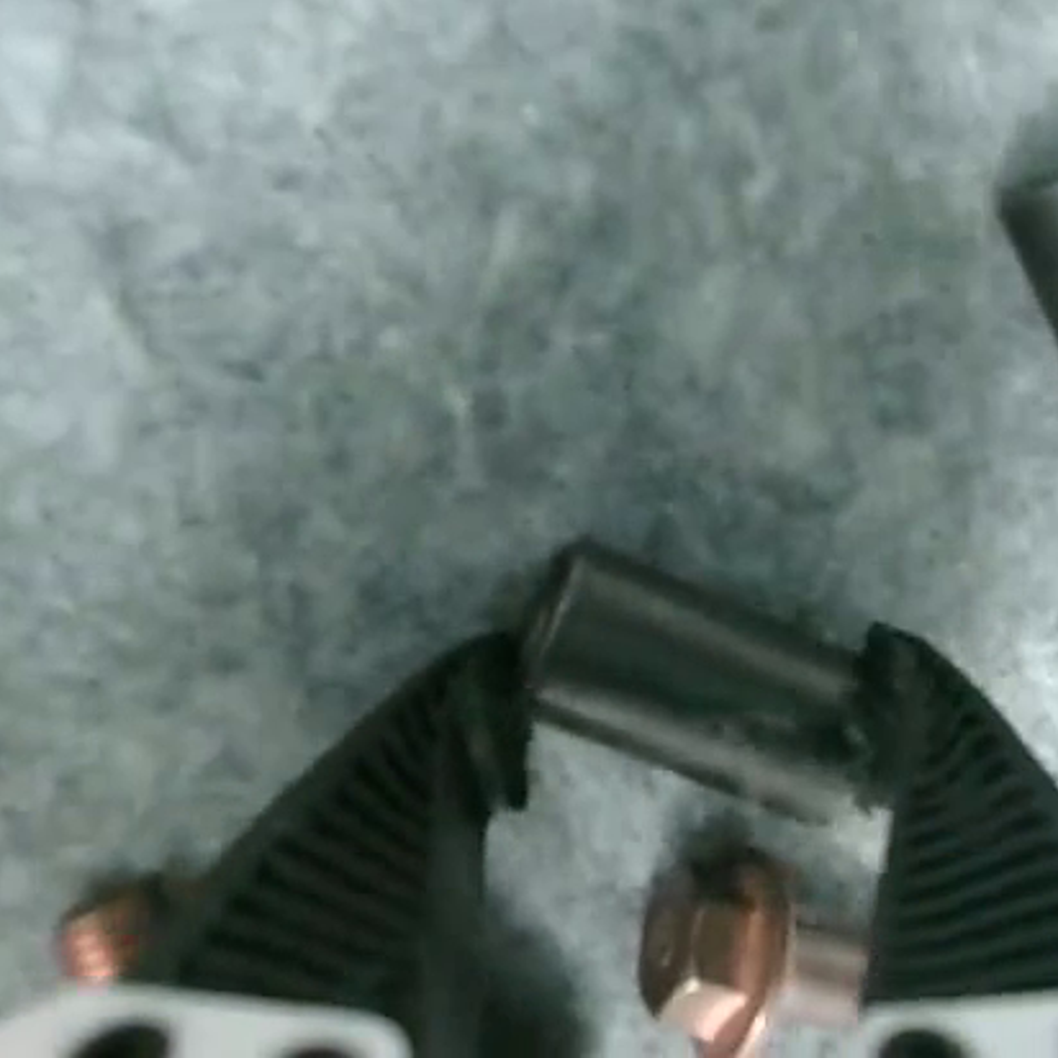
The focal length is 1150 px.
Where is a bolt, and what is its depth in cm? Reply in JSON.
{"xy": [733, 966], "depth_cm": 11.2}
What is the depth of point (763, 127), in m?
0.11
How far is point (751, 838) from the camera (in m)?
0.12
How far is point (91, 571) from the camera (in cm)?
10.4
